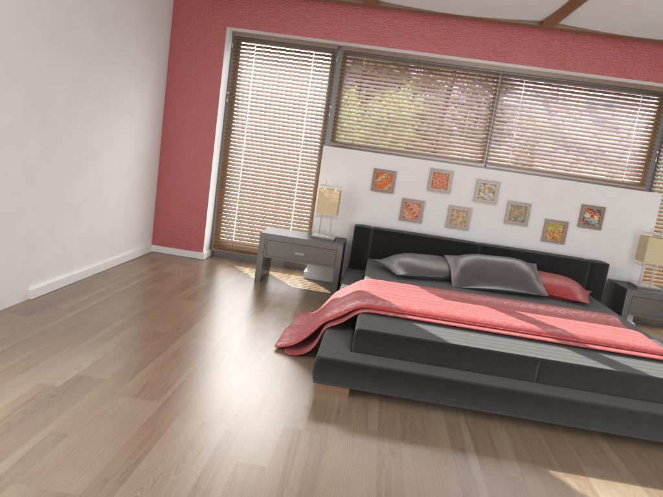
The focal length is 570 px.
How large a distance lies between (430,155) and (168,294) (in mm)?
2631

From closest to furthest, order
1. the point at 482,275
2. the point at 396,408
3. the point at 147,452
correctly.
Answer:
the point at 147,452, the point at 396,408, the point at 482,275

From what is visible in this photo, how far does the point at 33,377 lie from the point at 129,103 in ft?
8.65

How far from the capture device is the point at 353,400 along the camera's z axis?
2769 millimetres

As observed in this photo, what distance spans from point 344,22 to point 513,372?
3413 millimetres

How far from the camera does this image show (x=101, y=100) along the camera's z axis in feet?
13.4

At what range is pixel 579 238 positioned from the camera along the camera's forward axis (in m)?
4.95

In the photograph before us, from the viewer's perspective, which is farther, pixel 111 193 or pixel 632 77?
pixel 632 77

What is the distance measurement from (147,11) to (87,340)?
2843 mm

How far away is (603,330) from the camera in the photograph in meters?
3.36

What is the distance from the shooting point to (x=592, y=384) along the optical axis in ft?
9.24

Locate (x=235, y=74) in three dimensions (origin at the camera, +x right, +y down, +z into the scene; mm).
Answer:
(-881, -1604, 5298)

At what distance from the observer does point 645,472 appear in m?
2.48

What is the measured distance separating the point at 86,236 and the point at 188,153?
1.42m

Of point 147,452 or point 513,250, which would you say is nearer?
point 147,452

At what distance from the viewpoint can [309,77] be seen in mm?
5224

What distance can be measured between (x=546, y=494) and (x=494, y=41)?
12.6 ft

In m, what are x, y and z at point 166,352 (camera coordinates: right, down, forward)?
(-0.87, 0.55, 3.04)

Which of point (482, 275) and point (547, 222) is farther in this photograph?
point (547, 222)

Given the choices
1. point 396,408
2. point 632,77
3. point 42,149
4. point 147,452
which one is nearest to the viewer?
point 147,452

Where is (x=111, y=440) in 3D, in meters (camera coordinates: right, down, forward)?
(-0.82, 0.71, 2.13)

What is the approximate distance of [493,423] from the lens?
2.74 metres

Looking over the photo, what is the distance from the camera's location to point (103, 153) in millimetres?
4235
